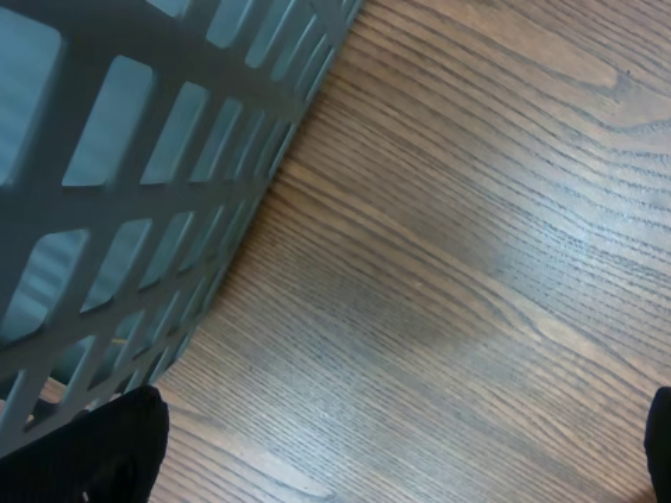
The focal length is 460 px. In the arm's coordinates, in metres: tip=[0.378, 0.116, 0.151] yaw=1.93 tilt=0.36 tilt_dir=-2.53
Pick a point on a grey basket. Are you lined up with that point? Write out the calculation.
Grey basket: pixel (154, 85)
Where the gripper would land: (425, 283)
Error right in the image: about -0.052 m
Error up in the image: about 0.067 m
Image right, in the arm's axes = (cos(yaw), sin(yaw)) = (cos(1.93), sin(1.93)) = (-0.352, 0.936)
Image up, in the arm's axes = (-sin(yaw), cos(yaw)) = (-0.936, -0.352)
Move = error right * image right + error up * image up = -0.052 * (-0.352, 0.936) + 0.067 * (-0.936, -0.352) = (-0.044, -0.072) m
Target = tip + move = (0.378, 0.116) + (-0.044, -0.072) = (0.334, 0.044) m
Length of the move = sqrt((-0.044)^2 + (-0.072)^2) = 0.084 m
Lined up (within 0.02 m)? 0.084 >= 0.02, so no
